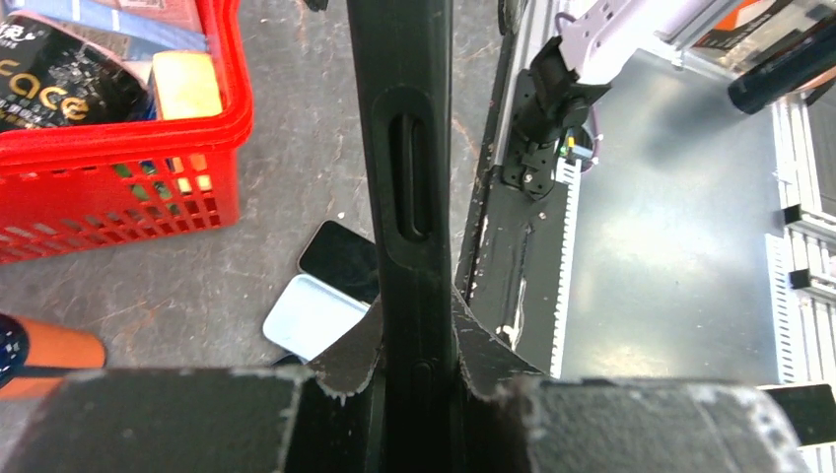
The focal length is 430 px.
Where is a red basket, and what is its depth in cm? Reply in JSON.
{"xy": [108, 184], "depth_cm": 28.7}
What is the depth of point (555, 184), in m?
0.593
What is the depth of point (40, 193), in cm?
27.7
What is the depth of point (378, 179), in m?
0.064
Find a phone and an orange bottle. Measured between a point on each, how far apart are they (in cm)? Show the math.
Phone: at (338, 260), depth ≈ 47.5 cm
Orange bottle: at (44, 350), depth ≈ 29.8 cm
Gap in the image plane ≈ 18.1 cm
Depth gap = 47.5 − 29.8 = 17.7 cm
Distance = √(gap in the image plane² + depth gap²) = √(18.1² + 17.7²) = 25.3 cm
